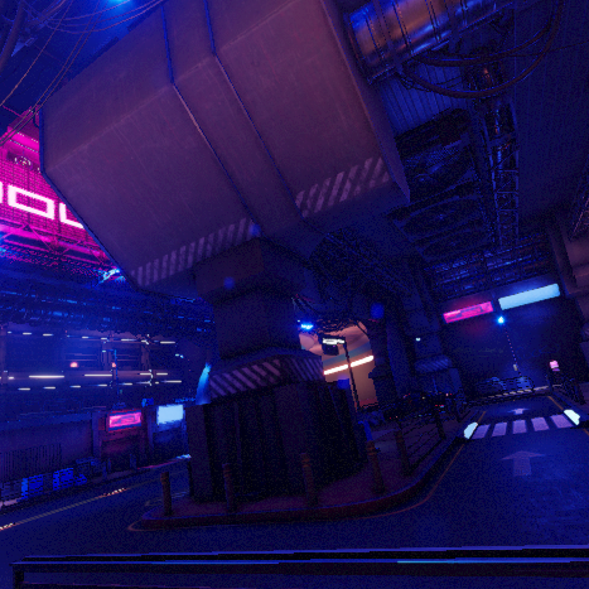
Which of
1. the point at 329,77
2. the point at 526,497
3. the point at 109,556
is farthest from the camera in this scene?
the point at 329,77

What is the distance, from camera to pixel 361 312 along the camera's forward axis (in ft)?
109

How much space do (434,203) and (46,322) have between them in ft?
83.3

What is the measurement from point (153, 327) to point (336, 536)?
29.0 meters

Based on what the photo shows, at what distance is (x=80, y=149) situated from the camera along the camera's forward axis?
40.6 feet

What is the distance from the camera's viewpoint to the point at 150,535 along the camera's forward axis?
969 centimetres

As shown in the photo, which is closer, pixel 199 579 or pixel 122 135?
pixel 199 579

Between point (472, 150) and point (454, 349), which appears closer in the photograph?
point (472, 150)

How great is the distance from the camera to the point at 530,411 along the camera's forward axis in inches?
775

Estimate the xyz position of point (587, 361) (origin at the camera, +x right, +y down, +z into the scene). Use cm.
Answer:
(2124, 486, 2941)

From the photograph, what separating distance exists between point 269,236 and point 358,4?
22.8ft

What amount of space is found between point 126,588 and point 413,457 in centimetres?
1093

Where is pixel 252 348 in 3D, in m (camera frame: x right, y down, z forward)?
(-1.32, 1.72, 12.78)

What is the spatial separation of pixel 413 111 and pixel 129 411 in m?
31.2

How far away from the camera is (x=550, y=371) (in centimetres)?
3300

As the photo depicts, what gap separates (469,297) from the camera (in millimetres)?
36297

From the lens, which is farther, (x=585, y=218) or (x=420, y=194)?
(x=585, y=218)

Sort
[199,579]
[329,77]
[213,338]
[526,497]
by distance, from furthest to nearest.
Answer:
[213,338] > [329,77] > [526,497] > [199,579]

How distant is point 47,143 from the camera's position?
1330 cm

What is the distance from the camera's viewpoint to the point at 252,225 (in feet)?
41.5

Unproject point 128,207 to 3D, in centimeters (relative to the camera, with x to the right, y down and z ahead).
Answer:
(-547, -285, 1322)

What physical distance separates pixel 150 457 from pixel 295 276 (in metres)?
28.3

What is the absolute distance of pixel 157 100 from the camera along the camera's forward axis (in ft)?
36.3
